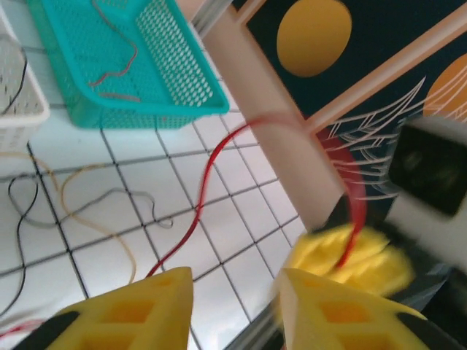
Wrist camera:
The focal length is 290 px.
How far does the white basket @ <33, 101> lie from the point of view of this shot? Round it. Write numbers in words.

thirty centimetres

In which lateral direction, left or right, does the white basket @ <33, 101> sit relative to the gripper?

left

